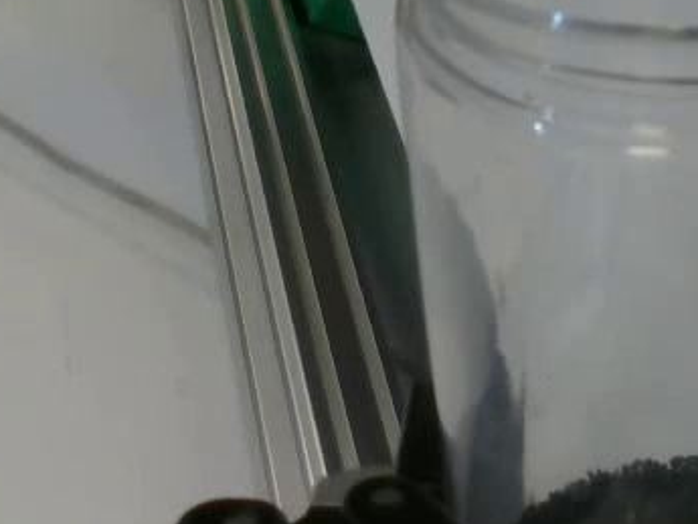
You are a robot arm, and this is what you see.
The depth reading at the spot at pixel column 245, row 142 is 69.9cm.
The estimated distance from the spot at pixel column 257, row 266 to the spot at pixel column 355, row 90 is 24.6cm.
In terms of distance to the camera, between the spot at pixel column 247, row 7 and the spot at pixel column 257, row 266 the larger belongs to the spot at pixel column 247, row 7.
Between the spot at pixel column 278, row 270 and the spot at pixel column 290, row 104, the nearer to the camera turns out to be the spot at pixel column 278, row 270.
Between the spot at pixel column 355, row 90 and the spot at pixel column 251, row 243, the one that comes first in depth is the spot at pixel column 251, row 243.
